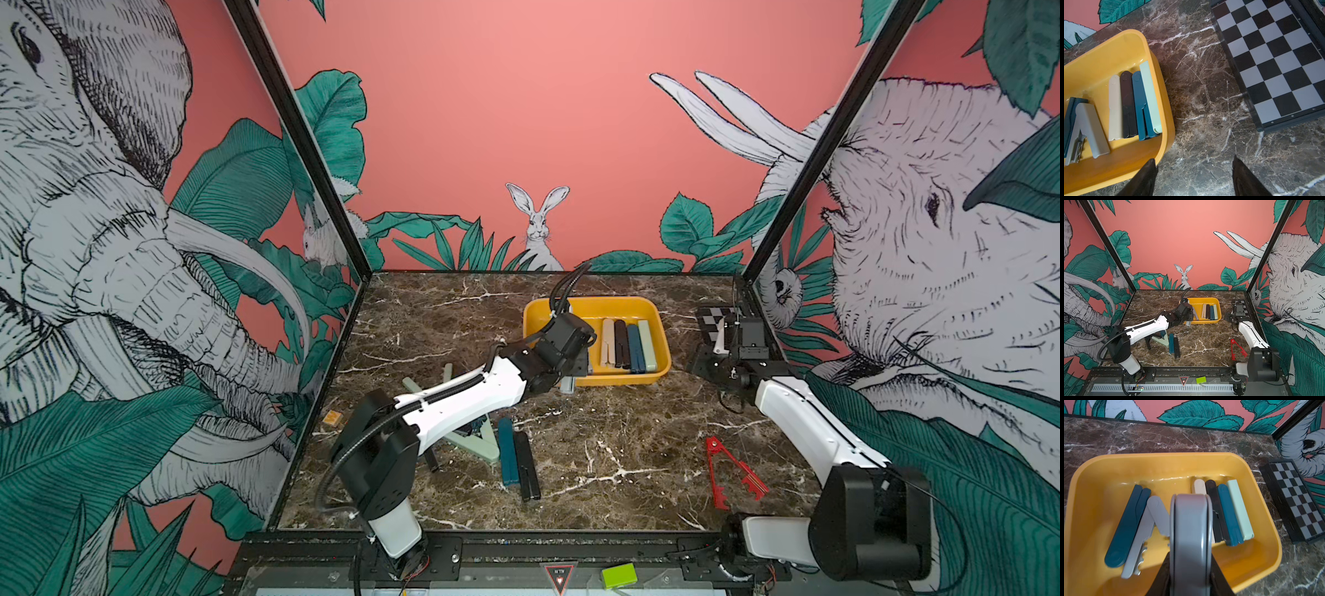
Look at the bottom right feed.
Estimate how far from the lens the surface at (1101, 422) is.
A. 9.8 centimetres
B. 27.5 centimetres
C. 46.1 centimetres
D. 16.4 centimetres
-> B.
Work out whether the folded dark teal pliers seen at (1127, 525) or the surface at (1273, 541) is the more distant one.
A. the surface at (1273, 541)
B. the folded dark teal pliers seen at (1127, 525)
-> A.
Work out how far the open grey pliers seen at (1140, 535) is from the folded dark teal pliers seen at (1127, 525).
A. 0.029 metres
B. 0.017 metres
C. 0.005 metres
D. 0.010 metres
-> A.
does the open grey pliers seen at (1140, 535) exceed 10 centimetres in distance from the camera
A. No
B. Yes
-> B.
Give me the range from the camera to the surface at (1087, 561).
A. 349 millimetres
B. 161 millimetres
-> B.
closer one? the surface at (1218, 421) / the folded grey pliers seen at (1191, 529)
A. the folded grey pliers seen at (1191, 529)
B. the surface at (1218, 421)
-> A.
